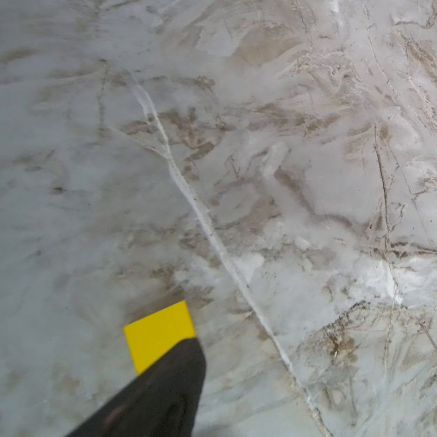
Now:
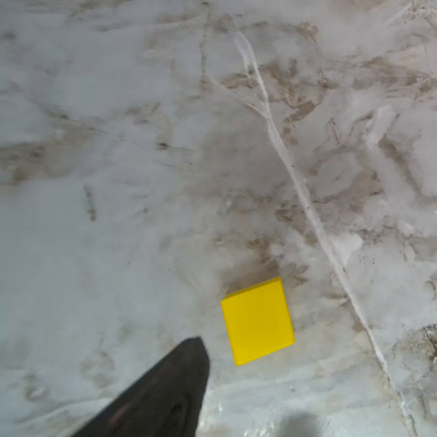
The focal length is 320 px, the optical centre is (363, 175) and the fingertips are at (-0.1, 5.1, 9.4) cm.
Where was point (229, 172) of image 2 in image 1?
[130, 210]
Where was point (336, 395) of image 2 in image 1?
[245, 402]
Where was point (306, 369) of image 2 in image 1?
[215, 382]
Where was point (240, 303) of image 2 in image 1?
[144, 330]
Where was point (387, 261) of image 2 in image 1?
[287, 273]
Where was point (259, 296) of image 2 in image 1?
[163, 320]
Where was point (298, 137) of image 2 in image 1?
[199, 173]
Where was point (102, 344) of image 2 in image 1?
out of view
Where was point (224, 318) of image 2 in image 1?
[129, 347]
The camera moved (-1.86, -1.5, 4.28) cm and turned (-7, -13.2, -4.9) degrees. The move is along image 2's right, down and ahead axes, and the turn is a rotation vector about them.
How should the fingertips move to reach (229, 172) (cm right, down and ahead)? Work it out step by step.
In image 1: (130, 210)
Lens distortion: small, but non-square pixels can throw off triangulation
Depth ≈ 17.9 cm
Right of the camera = (x - centre x) × depth / focal length = (229 - 363) × 17.9 / 320 = -7.5 cm
Down from the camera = (y - centre y) × depth / focal length = (172 - 175) × 17.9 / 320 = -0.2 cm
From the fingertips = (right, down, depth) - fingertips = (-7.5, -0.2, 17.9) - (-0.1, 5.1, 9.4) = (-7.4, -5.3, 8.5) cm
Between the fingers? no
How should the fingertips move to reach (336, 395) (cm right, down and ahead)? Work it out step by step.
In image 1: (245, 402)
Lens distortion: small
With the camera's turn undone = (245, 402) rotated by (7, 13.2, 4.9) degrees = (314, 331)
Disparity in y = 331 - 395 = -64 px
Pixels from centre = 331 - 175 = 156 px
Depth = (focal length × move down - pixels from centre × move ahead) / disparity = (320 × (-1.5) - 156 × 4.28) / (-64) = (-480 - 667.68) / (-64) = -1147.68 / (-64) = 17.9 cm
Right of the camera ≈ -1.5 cm
Down from the camera ≈ 11.5 cm
From the fingertips = (right, down, depth) - fingertips = (-1.5, 11.5, 17.9) - (-0.1, 5.1, 9.4) = (-1.4, 6.4, 8.5) cm
Between the fingers? no
